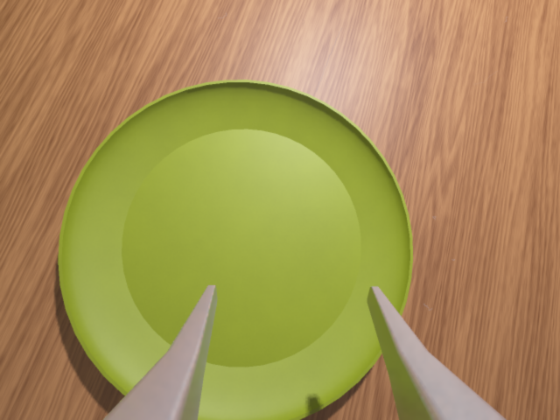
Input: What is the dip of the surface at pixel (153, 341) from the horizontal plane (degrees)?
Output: 20
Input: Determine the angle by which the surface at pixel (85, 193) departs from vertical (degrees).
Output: 51
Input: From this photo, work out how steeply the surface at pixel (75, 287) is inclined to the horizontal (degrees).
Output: 39
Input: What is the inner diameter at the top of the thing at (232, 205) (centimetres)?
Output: 20
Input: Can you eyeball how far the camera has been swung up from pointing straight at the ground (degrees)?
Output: 14
